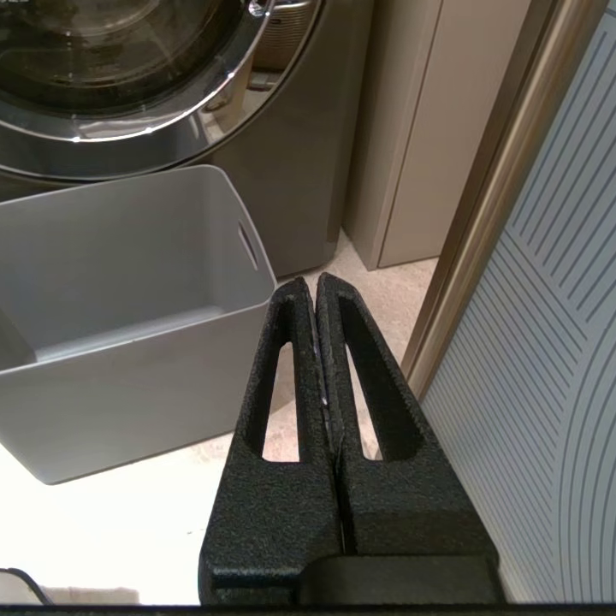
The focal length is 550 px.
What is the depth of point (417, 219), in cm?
90.4
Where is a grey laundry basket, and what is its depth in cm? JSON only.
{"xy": [103, 283], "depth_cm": 81.3}
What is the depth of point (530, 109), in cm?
29.9
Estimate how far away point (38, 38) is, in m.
0.56
